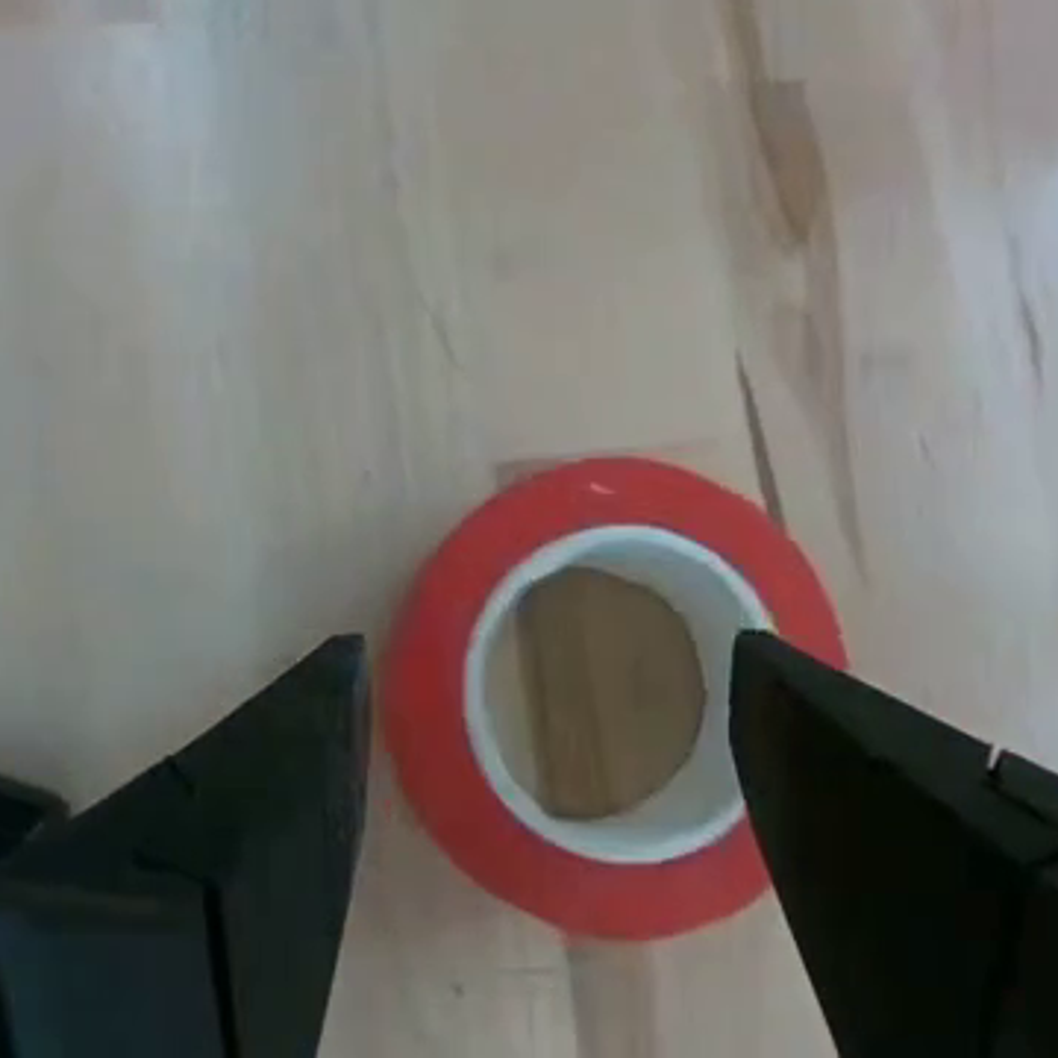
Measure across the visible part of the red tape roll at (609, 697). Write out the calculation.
Physical size ~ 6.0 cm
Edges: (526, 910), (678, 471)
Apparent size = sqrt((678 - 526)**2 + (910 - 471)**2) = 465 px
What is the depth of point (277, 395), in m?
0.149
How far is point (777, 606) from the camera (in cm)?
12.9
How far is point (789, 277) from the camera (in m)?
0.165
